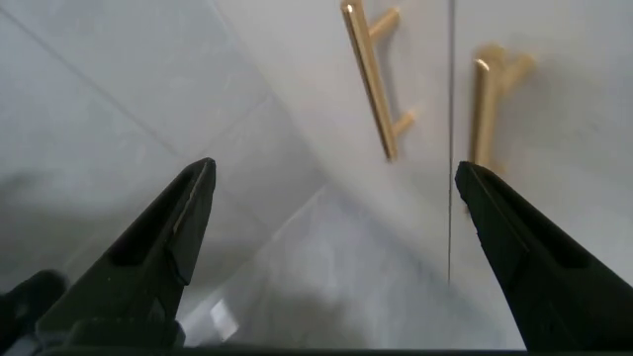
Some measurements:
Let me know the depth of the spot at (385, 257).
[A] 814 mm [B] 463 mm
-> [A]
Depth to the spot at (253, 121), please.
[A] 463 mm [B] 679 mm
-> [B]
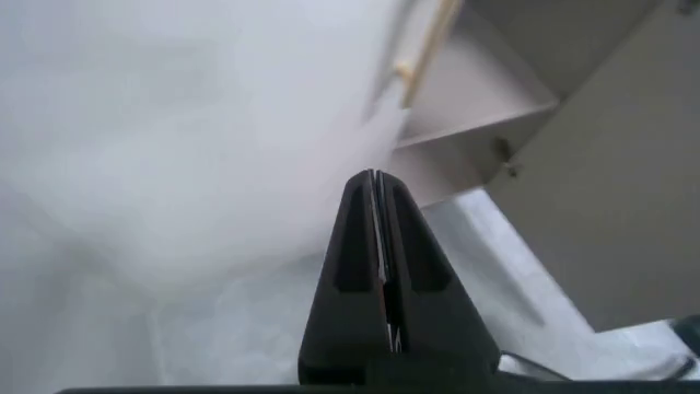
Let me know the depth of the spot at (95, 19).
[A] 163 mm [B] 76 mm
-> [A]
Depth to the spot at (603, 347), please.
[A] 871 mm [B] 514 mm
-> [A]
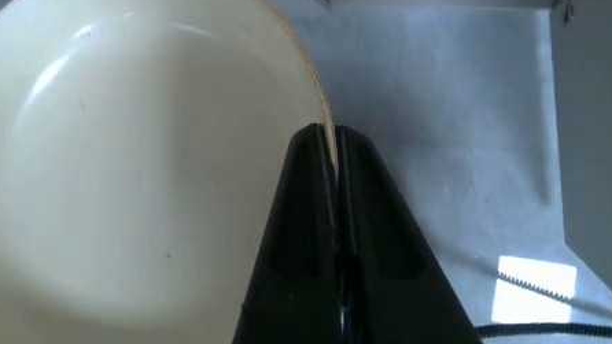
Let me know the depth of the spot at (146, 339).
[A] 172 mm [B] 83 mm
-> [A]
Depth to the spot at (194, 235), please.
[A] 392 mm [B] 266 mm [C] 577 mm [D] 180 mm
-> [D]
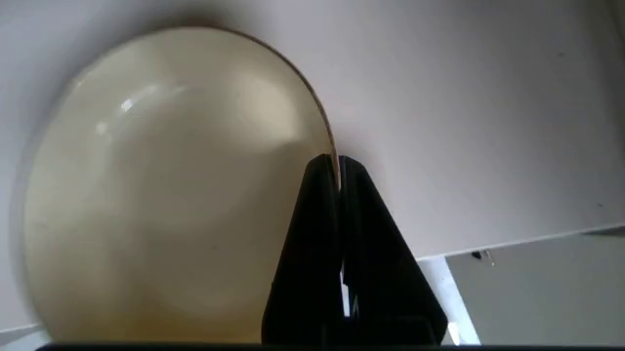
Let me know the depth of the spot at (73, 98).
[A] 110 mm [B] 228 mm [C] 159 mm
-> [C]
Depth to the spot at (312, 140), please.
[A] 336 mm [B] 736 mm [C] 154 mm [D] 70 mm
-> [C]
